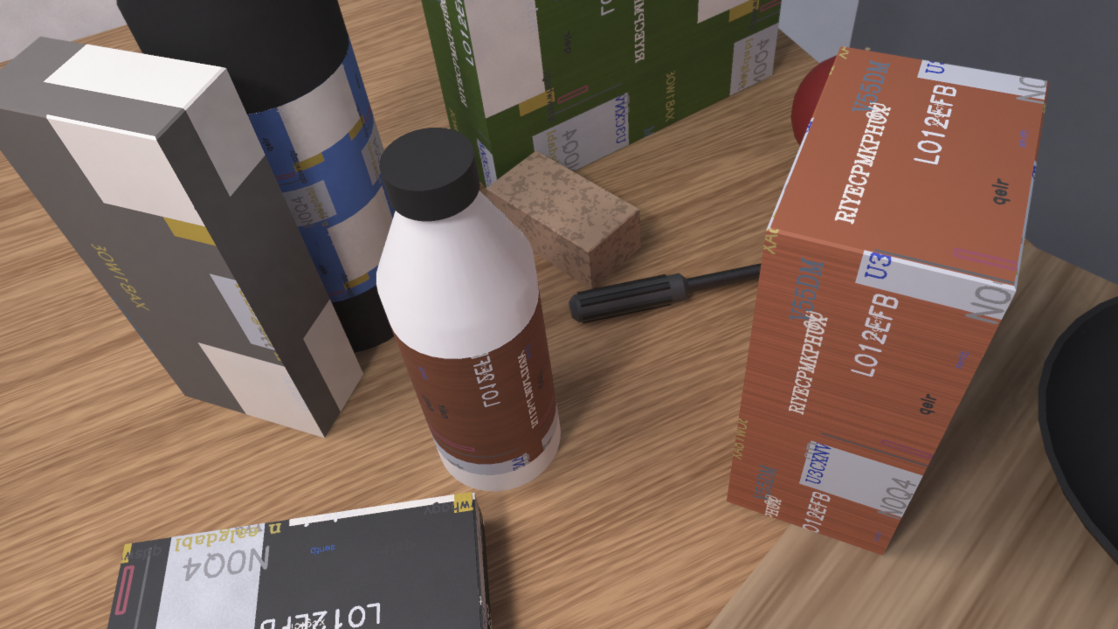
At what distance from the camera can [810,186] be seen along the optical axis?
0.249m

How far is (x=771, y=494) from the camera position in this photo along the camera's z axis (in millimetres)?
348

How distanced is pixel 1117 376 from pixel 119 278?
42.7 centimetres

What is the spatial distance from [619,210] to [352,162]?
144 millimetres

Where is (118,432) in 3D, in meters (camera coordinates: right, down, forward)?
(-0.214, 0.057, 0.420)

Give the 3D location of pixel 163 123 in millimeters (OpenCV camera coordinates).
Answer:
(-125, -60, 272)

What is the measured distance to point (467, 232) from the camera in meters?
0.281

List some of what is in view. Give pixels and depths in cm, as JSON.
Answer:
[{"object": "screwdriver", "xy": [650, 293], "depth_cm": 43.0}, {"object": "bottle", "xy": [466, 314], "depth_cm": 29.1}]

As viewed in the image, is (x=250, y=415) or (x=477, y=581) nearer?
(x=477, y=581)

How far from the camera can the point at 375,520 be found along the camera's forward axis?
1.142 ft

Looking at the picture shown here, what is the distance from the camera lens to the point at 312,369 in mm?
383

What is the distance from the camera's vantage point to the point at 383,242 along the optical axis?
1.319 ft

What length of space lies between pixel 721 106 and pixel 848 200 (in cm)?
31.0

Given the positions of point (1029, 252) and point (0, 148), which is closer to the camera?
point (0, 148)

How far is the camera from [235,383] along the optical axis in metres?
0.394

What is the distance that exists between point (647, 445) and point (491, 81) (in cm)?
19.6

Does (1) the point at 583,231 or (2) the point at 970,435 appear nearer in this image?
(2) the point at 970,435

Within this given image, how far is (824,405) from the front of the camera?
0.290 meters
